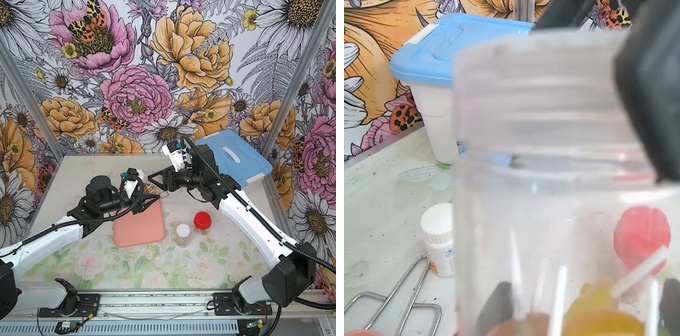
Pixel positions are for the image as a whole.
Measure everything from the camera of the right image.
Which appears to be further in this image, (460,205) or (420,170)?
(420,170)

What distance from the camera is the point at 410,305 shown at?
38.8cm

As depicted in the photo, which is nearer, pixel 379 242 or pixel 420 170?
pixel 379 242

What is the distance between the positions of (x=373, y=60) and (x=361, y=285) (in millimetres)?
342

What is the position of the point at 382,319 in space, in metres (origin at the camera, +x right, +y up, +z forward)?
(-0.134, -0.155, 0.382)

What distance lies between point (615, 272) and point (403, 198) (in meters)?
0.485

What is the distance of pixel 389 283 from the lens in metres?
0.412

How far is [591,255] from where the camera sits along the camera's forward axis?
6.0 cm

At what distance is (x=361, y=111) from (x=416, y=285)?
326 millimetres

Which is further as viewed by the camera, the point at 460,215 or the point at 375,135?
the point at 375,135

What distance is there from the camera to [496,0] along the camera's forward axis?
0.698m

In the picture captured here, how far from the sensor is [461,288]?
0.240 ft

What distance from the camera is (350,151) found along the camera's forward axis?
1.988 ft

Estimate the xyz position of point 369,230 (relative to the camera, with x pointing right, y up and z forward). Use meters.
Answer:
(-0.186, -0.077, 0.472)

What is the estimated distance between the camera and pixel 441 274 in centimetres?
40.5

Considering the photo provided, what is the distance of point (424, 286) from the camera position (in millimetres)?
403

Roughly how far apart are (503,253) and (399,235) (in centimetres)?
42.7
